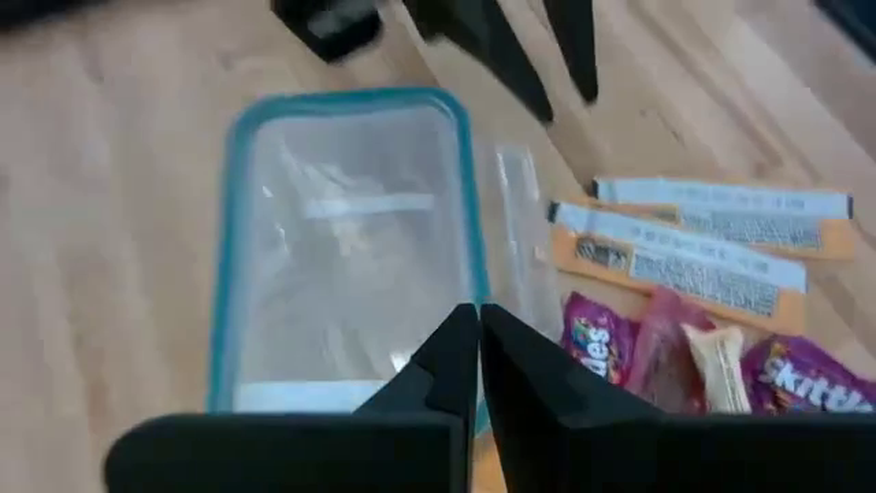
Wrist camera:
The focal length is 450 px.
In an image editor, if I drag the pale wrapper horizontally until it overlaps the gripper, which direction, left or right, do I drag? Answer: Left
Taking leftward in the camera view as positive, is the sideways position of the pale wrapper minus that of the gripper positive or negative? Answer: Negative
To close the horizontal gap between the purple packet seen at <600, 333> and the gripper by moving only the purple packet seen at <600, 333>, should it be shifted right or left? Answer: Left
